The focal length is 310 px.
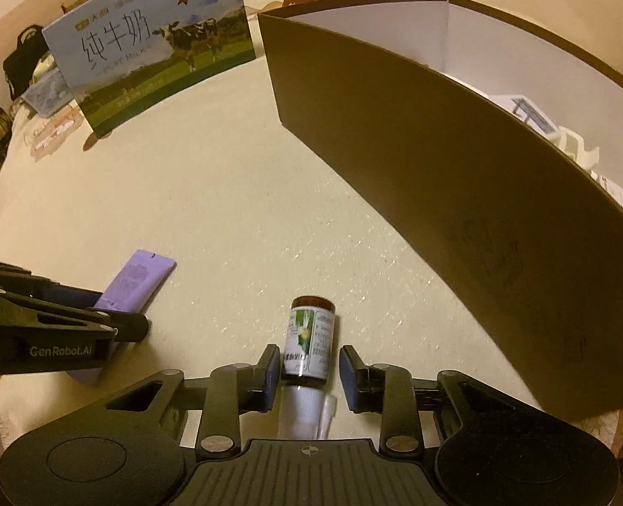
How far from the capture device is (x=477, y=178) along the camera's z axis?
117 millimetres

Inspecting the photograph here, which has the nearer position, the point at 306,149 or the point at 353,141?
the point at 353,141

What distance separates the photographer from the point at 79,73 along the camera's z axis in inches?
11.07

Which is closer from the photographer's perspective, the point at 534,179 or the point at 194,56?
the point at 534,179

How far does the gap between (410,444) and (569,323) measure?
0.10 meters

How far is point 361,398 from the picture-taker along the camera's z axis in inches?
3.65

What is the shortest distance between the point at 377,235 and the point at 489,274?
8.5 centimetres

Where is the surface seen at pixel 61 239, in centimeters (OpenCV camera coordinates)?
(-25.8, -2.0, 25.5)

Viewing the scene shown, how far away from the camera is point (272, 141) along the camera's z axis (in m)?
0.28

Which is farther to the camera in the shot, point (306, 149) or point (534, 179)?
point (306, 149)

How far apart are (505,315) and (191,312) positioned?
0.18 m

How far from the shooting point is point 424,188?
0.16 m

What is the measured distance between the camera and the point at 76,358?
10.2 cm

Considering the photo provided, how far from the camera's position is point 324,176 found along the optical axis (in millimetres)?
246

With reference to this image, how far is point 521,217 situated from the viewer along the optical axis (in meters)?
0.10

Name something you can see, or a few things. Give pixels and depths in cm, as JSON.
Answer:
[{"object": "small brown bottle", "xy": [312, 335], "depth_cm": 13.2}, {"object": "milk carton", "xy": [154, 47], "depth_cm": 32.5}, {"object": "tall brown box", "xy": [457, 187], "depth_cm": 13.2}, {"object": "tube", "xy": [139, 280], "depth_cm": 19.6}]

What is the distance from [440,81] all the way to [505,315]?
0.383 feet

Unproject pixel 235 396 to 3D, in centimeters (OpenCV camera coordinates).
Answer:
(-2.0, 3.7, 7.5)
